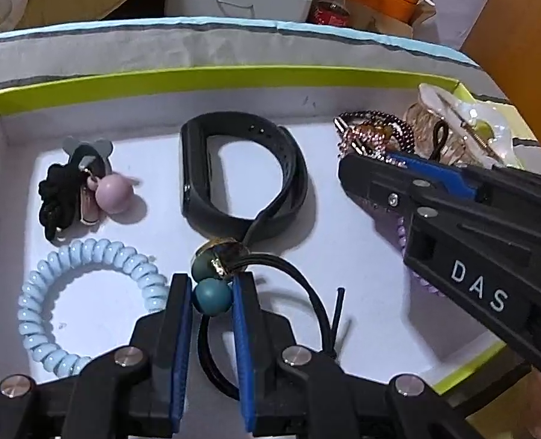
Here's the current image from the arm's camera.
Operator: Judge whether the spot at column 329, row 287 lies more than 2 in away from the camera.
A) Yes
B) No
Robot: A
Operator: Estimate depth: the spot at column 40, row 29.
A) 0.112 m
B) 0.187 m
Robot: B
